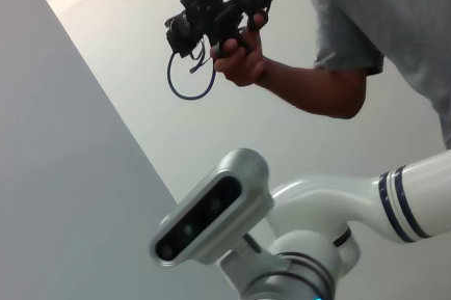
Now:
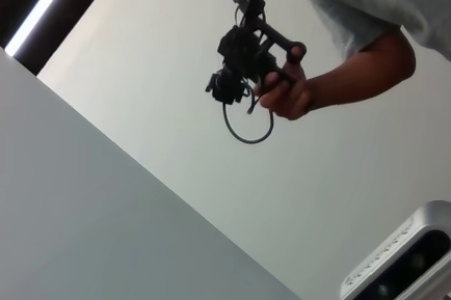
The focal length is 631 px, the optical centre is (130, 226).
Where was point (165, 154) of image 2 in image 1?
[141, 120]
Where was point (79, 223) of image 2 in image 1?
[42, 152]
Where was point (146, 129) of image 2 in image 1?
[130, 90]
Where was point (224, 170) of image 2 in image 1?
[193, 154]
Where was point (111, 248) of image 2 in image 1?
[67, 185]
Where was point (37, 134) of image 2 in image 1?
[27, 52]
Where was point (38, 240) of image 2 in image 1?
out of view
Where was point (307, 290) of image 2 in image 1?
hidden
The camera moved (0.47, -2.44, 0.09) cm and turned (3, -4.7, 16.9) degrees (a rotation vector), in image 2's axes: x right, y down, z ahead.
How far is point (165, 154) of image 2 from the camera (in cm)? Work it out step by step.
In image 1: (141, 120)
Lens distortion: small
Without the rotation = (141, 120) rotated by (-3, 4.7, -16.9) degrees = (166, 147)
Parallax in y = 147 - 154 = -7 px, too small to triangulate
Estimated depth ≈ 244.9 cm
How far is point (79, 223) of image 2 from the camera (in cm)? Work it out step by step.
In image 1: (42, 152)
Lens distortion: small
Without the rotation = (42, 152) rotated by (-3, 4.7, -16.9) degrees = (81, 206)
Parallax in y = 206 - 223 = -17 px
Pixels from centre = 206 - 226 = -20 px
Depth = (focal length * move down - pixels from centre * move ahead) / parallax = (631 * (-2.44) - (-20) * 0.09) / (-17) = (-1539.64 - (-1.8)) / (-17) = -1537.84 / (-17) = 90.5 cm
